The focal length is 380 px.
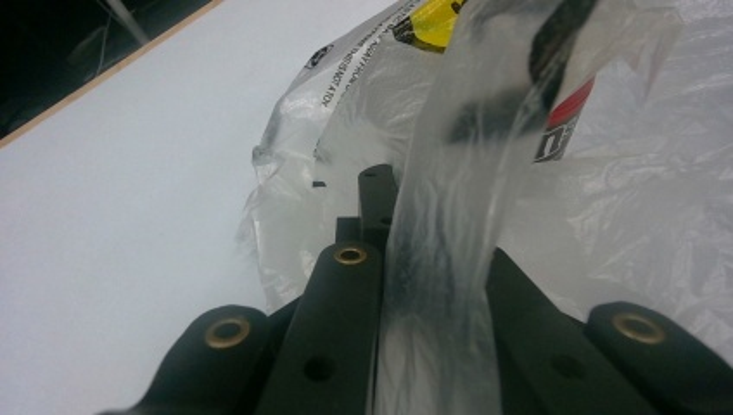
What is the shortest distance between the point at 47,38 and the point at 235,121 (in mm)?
1894

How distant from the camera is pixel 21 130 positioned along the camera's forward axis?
32.3 cm

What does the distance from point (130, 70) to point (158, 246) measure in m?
0.20

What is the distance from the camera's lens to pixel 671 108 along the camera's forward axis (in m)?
0.21

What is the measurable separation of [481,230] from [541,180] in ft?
0.46

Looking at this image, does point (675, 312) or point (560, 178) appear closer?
point (675, 312)

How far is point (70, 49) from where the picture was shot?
5.524 feet

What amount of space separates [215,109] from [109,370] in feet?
0.61

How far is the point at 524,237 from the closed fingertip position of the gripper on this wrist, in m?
0.11

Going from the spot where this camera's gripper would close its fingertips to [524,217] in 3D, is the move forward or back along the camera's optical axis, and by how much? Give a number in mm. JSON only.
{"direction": "forward", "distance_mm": 87}

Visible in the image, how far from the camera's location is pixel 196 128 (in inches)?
11.10

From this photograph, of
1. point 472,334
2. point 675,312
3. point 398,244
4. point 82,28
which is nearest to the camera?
point 472,334

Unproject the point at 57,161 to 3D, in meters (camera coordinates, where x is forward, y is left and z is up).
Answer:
(0.292, 0.243, 0.036)

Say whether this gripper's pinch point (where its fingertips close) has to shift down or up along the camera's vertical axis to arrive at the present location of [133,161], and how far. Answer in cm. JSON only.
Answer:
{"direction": "up", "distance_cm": 3.0}

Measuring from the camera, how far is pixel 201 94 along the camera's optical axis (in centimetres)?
30.2

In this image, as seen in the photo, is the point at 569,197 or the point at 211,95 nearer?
the point at 569,197

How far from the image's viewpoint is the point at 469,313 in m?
0.07

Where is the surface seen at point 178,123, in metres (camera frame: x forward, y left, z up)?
(0.289, 0.145, 0.065)

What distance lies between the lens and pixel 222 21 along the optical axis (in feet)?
1.16

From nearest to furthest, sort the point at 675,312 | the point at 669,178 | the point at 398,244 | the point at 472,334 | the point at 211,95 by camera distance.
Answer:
the point at 472,334, the point at 398,244, the point at 675,312, the point at 669,178, the point at 211,95

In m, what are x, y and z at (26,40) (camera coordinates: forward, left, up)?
(1.509, 1.373, 0.676)

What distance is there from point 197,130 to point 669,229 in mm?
299

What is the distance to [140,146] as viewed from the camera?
28.4 cm

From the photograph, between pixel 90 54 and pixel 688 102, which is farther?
pixel 90 54

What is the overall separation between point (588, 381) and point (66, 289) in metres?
0.28

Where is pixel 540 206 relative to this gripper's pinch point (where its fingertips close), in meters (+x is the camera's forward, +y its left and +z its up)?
(0.088, -0.086, -0.004)

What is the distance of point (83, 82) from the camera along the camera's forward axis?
1.57 metres
